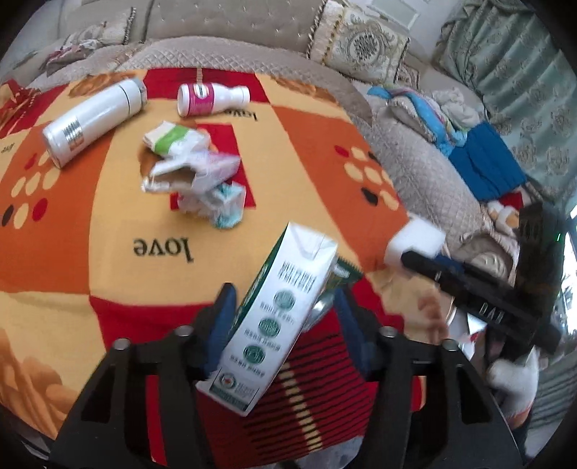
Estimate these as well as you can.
Work out how far the surface at 119,336 is from the camera's viewpoint. [centimeters] Answer: Approximately 12.5 centimeters.
Measure the straight-line distance from the surface at 349,73 to the surface at 141,293. [centimeters] Answer: Close to 160.6 centimeters.
Guess how far the surface at 322,244 is from the lens. [centimeters] Answer: Close to 12.2 centimeters.
What's the range from the camera to the surface at 141,293, in centimeters? Answer: It's 15.0 centimeters away.
Range to the surface at 402,233, in centimeters? Answer: 18.6 centimeters or so.
What's the distance from my viewpoint to the surface at 402,83, in centimeters? Answer: It's 126.2 centimeters away.
Quick check: how far is the surface at 402,233 from the surface at 402,83, in centimeters? Answer: Best guess: 180.6 centimeters.
